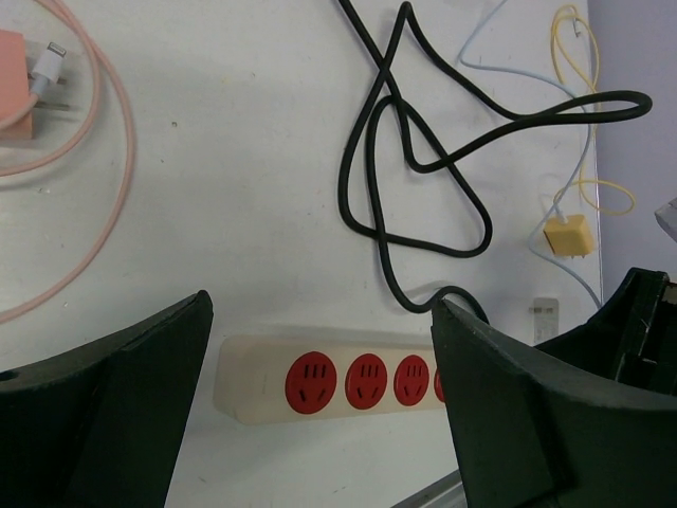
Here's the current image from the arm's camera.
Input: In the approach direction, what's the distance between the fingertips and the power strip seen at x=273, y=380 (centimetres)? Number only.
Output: 1.4
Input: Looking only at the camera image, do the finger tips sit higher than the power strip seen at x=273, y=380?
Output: yes
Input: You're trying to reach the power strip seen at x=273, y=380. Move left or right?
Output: left
